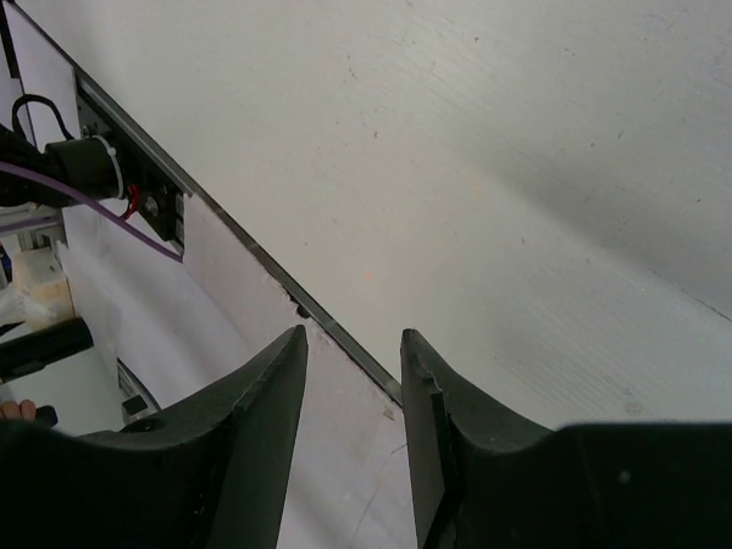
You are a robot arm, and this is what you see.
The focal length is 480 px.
In terms of distance to the camera, between the spot at pixel (581, 261) and the spot at pixel (151, 35) the larger belongs to the spot at pixel (151, 35).
The spot at pixel (182, 125) has a depth from the camera of 39.6 cm.
Measured from the camera, the spot at pixel (526, 139) is 19.6 cm away.
Given the spot at pixel (195, 31) and the spot at pixel (44, 129), the farther one from the lens is the spot at pixel (44, 129).
Along the camera's viewing axis, the spot at pixel (700, 228) is 16.2 cm out.
